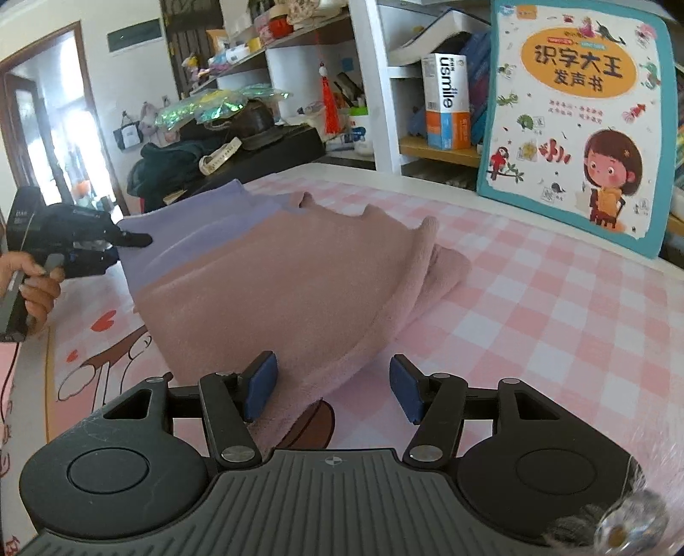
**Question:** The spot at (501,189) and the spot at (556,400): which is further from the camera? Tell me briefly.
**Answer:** I think the spot at (501,189).

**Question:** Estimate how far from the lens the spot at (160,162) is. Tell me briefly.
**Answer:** Maybe 579 millimeters.

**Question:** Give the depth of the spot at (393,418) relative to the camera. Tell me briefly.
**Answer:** I'd say 145 millimeters.

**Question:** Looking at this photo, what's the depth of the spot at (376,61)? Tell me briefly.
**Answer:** 382 millimeters from the camera.

